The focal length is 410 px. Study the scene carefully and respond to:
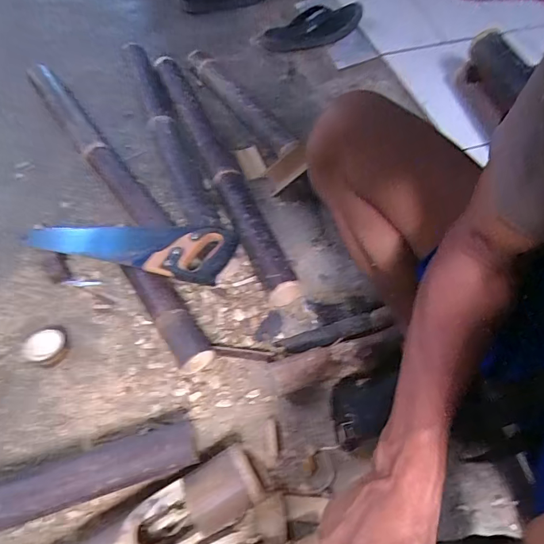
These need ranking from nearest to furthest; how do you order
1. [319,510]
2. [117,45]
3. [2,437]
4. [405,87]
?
[319,510], [2,437], [405,87], [117,45]

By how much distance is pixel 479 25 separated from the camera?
118.8 centimetres

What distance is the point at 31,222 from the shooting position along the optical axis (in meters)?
0.83

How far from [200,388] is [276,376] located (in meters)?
0.14

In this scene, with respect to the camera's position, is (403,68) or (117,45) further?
(117,45)

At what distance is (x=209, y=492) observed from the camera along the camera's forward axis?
1.755ft

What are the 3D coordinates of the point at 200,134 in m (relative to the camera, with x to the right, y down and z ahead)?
(-0.161, -0.310, 0.913)

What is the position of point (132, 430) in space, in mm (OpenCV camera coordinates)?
(-214, 243, 624)

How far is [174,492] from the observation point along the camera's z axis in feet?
1.83

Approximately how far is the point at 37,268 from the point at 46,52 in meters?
0.65

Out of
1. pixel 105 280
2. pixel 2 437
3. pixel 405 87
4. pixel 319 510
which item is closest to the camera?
pixel 319 510

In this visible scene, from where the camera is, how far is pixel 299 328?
709 millimetres

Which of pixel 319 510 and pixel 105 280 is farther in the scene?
pixel 105 280

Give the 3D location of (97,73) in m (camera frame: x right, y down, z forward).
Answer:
(-0.461, -0.524, 1.071)

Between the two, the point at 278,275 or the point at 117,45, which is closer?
the point at 278,275

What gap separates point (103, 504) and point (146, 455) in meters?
0.10

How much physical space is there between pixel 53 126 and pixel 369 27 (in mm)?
845

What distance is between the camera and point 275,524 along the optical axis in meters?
0.55

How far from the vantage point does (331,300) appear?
0.73m

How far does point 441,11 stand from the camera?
1.15 m

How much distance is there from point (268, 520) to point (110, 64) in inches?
44.39

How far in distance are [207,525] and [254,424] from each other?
14.8cm

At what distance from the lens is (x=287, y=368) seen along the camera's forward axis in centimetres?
61.1
